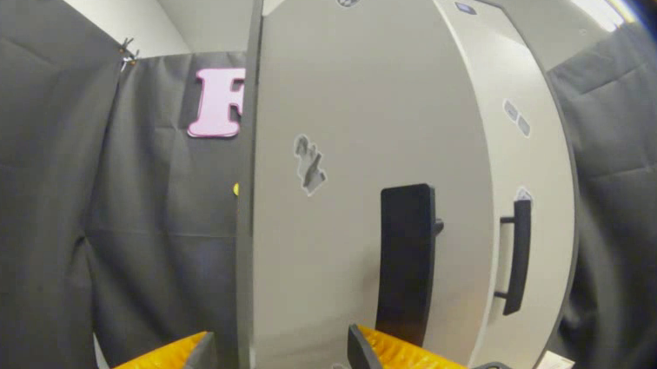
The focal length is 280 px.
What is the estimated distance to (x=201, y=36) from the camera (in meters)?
2.480

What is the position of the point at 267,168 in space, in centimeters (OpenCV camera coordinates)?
(-7.6, -2.3, 34.2)

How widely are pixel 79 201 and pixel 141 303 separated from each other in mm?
461

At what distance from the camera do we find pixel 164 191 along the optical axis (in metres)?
0.819

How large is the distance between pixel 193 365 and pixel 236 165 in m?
0.867

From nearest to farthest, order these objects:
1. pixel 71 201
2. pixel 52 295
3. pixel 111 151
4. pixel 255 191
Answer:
pixel 255 191 → pixel 52 295 → pixel 71 201 → pixel 111 151

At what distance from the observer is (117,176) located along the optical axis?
30.74 inches

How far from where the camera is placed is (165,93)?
939mm

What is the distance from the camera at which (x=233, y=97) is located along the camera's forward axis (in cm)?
98.7

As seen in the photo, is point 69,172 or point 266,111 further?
point 69,172

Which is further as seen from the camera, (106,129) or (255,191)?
(106,129)

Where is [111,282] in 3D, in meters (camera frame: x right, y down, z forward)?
(-0.721, 0.384, 0.674)

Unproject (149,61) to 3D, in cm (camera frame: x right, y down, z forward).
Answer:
(-78.9, -67.0, 96.9)

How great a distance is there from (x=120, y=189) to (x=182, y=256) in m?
0.357

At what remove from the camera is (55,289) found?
47.0 cm

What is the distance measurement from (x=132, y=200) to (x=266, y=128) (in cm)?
73.0

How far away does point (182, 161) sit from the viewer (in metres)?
0.867

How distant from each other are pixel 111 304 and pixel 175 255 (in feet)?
1.117

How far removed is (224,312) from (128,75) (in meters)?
1.200

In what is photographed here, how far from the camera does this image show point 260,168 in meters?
0.352

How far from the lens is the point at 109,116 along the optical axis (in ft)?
2.755

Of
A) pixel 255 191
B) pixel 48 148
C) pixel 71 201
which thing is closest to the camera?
pixel 255 191
